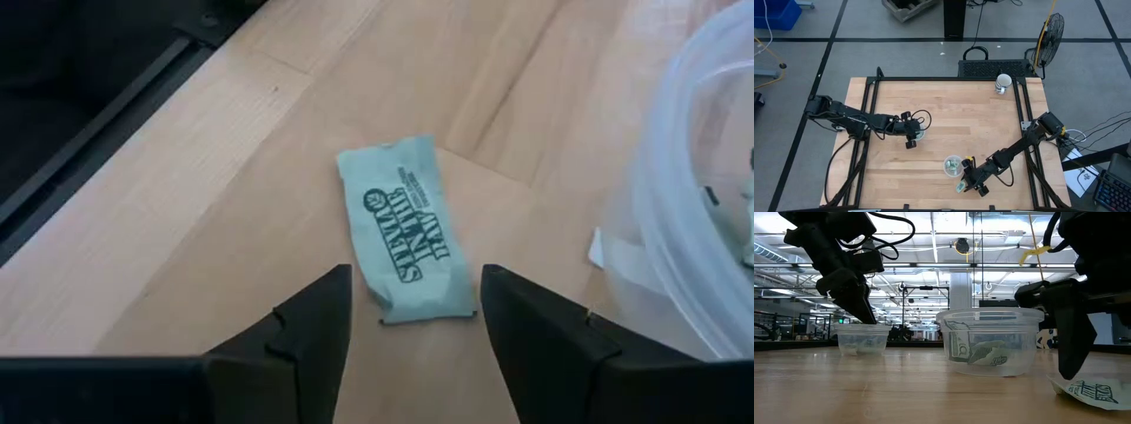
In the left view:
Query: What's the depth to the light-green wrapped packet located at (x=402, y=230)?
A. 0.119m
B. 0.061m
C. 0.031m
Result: A. 0.119m
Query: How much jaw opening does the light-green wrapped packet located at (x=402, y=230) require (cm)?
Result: 3.1cm
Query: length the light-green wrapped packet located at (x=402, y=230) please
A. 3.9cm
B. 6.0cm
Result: B. 6.0cm
